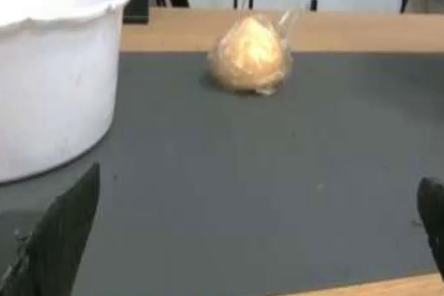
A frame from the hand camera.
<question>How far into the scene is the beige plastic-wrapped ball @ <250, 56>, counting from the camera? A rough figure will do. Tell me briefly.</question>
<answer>The depth is 18 inches.</answer>
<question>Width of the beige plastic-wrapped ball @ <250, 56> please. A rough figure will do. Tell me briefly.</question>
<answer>Close to 4 inches.</answer>
